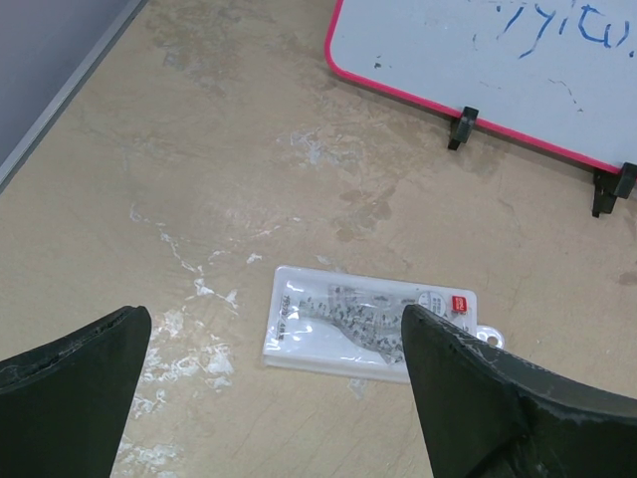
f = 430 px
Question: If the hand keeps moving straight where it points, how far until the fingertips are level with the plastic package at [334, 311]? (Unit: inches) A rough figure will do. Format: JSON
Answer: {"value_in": 5}

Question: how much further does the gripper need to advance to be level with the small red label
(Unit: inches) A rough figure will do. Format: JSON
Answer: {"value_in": 5}

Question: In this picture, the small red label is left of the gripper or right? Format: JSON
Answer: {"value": "right"}

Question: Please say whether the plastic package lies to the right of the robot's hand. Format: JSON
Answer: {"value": true}

